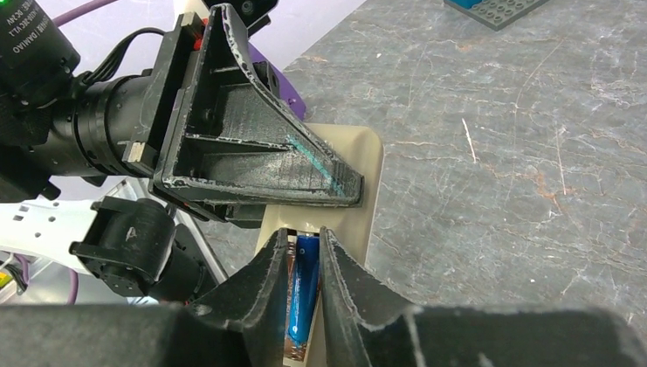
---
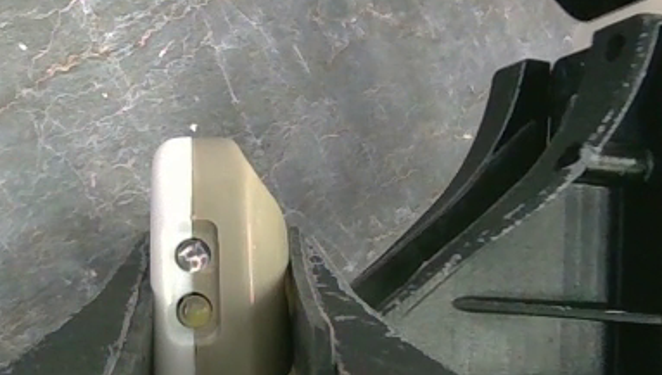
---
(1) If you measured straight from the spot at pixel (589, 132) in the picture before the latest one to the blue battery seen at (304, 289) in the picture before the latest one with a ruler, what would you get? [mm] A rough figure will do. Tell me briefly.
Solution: Roughly 374 mm in a straight line.
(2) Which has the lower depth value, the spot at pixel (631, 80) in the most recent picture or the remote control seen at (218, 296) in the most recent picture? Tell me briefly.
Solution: Going with the remote control seen at (218, 296) in the most recent picture.
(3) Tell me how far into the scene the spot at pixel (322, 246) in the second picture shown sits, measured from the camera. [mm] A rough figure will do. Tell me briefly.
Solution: Estimated at 280 mm.
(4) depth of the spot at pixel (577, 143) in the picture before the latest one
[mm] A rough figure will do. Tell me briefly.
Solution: Depth: 383 mm.
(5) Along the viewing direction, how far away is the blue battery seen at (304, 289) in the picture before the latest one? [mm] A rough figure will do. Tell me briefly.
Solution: Somewhere near 146 mm.
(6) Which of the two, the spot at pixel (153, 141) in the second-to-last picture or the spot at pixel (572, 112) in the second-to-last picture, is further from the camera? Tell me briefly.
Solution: The spot at pixel (572, 112) in the second-to-last picture, by depth.
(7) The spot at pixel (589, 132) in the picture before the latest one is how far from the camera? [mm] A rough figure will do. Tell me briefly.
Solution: About 385 mm from the camera.
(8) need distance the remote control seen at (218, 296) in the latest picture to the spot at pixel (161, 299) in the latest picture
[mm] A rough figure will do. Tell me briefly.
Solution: Around 9 mm, point to point.
